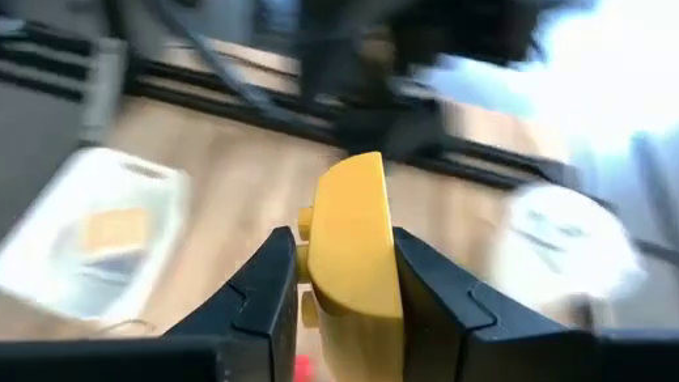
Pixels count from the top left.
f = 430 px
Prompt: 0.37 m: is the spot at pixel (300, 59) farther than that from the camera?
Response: No

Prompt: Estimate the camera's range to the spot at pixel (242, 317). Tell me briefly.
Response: About 0.063 m.

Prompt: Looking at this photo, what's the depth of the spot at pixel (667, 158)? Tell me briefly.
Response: About 2.093 m.

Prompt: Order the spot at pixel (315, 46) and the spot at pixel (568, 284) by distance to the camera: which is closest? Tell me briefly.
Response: the spot at pixel (315, 46)

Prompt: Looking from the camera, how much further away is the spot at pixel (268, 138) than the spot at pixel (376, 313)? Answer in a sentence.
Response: It's 0.598 m farther away.

